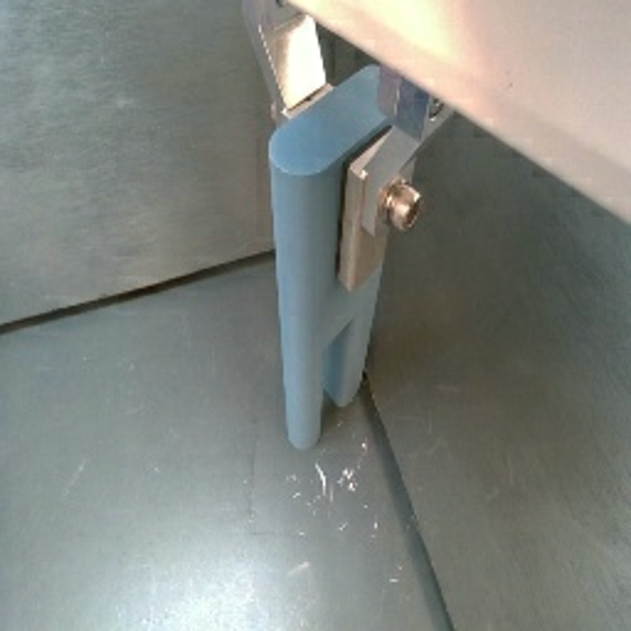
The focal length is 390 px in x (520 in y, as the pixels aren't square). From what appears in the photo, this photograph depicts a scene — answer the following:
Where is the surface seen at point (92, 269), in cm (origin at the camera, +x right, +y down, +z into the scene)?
(-14.9, -2.5, 26.4)

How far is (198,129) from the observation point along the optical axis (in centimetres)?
26.5

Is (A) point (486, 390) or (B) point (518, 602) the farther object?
(A) point (486, 390)

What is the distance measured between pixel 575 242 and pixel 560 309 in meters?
0.025

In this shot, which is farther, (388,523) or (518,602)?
(388,523)

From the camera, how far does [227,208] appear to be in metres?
0.277

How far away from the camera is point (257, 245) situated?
0.285 meters

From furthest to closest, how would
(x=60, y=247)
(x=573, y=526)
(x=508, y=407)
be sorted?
(x=60, y=247) > (x=508, y=407) > (x=573, y=526)

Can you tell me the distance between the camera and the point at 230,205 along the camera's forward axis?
0.277 meters

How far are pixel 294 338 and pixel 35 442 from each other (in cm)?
17.7

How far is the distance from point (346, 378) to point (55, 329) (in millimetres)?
204

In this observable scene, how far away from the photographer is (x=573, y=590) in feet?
0.495

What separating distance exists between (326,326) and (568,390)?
0.106 m

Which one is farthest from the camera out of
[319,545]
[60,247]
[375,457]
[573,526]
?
[60,247]

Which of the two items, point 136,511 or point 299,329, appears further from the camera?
point 136,511

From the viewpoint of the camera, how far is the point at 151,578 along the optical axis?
7.74 inches

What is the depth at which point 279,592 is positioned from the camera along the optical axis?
194 mm

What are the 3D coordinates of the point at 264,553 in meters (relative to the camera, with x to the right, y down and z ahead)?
(-0.023, 0.093, 0.202)

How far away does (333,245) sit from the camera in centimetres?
14.5

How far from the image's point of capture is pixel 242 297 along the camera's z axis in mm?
279

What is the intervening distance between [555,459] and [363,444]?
0.324 ft

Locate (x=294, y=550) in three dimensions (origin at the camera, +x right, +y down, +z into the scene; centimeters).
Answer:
(-0.7, 9.2, 20.2)

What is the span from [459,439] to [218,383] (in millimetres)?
145
